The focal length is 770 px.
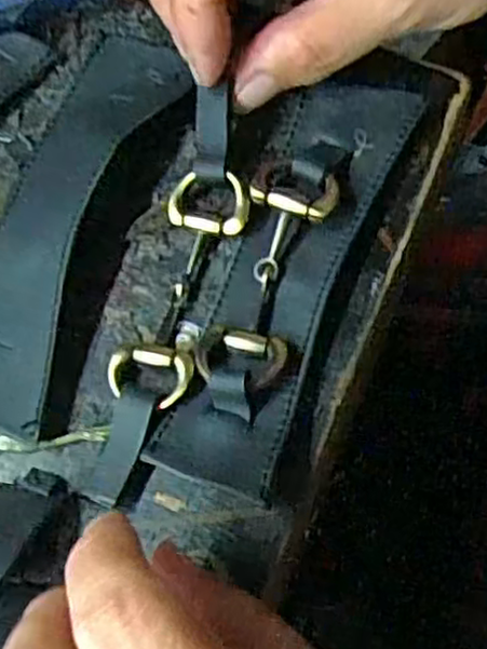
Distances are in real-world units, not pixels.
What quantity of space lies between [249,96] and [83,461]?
118 mm

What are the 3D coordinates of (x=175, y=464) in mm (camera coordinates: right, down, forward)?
(-18, 38, 207)

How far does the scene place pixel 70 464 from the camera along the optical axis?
0.220 metres

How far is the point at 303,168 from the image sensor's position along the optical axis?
230 millimetres

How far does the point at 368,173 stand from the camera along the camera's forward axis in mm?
234

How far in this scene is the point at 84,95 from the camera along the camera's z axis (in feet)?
0.832

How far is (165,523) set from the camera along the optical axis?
21.0 cm

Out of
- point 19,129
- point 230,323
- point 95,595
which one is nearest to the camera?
point 95,595

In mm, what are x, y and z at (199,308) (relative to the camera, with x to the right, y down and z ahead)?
(-13, -4, 230)

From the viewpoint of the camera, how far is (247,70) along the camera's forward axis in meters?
0.234

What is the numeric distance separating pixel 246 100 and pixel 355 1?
41 millimetres

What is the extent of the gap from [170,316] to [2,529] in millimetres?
76

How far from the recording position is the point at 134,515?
21.1 cm

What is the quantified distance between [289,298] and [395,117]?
6.5 centimetres

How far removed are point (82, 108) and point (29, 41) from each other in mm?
32

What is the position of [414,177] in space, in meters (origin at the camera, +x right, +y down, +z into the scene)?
(0.052, -0.044, 0.238)

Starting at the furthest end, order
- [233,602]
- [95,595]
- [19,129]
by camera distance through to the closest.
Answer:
1. [19,129]
2. [233,602]
3. [95,595]

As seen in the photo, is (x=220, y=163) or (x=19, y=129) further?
(x=19, y=129)

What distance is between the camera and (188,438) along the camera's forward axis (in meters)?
0.210

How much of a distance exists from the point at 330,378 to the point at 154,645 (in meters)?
0.106

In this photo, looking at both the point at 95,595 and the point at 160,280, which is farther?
the point at 160,280

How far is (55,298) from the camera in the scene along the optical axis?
0.751 ft
